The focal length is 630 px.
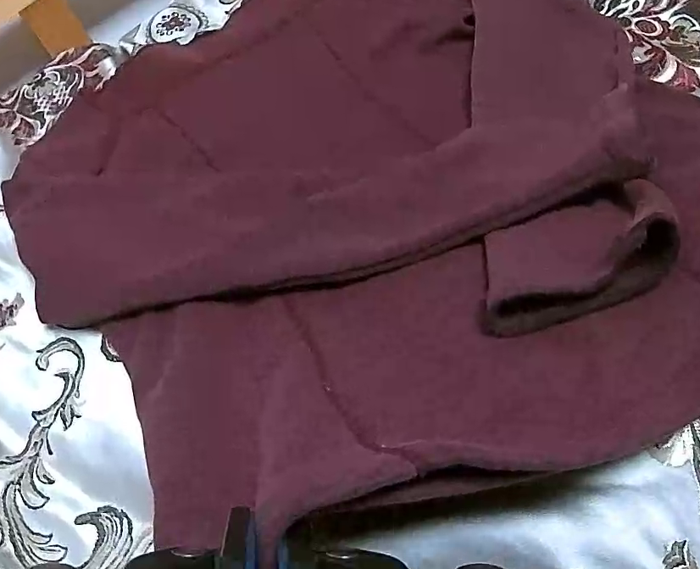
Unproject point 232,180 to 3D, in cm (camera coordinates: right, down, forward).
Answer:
(-7.0, -6.4, 37.8)

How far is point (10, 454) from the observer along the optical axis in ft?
0.972

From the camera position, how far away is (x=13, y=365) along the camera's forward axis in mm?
347

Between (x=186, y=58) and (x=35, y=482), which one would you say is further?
(x=186, y=58)

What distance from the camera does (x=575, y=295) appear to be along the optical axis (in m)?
0.234

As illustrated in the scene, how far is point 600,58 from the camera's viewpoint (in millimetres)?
365

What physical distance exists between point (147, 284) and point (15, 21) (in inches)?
15.95

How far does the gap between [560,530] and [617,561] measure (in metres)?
0.022

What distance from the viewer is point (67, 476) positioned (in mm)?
284

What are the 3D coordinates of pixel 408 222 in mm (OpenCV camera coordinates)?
(27, -29, 297)

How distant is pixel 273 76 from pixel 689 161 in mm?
293

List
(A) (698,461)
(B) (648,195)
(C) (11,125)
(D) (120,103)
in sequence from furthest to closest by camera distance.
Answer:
(C) (11,125), (D) (120,103), (B) (648,195), (A) (698,461)

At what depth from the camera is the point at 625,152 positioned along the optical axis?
0.860ft

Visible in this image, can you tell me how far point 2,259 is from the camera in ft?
1.382

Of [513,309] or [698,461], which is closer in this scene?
[698,461]

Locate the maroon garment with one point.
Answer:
(344, 196)

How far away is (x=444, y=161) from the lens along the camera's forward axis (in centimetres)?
31.4

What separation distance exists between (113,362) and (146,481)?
0.286 feet
